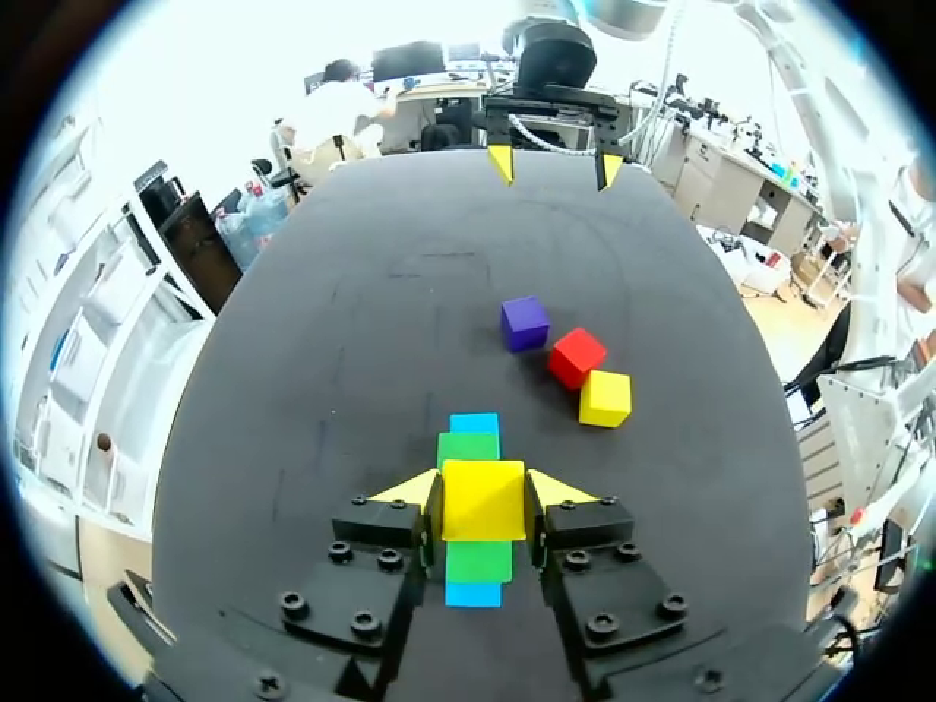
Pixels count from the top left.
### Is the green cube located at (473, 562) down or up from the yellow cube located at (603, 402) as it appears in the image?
down

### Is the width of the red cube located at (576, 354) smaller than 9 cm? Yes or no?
yes

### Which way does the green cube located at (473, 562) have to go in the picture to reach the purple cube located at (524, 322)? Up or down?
up

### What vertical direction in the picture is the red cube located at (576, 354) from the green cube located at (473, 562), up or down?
up

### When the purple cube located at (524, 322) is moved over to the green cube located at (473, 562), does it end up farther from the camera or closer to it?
closer

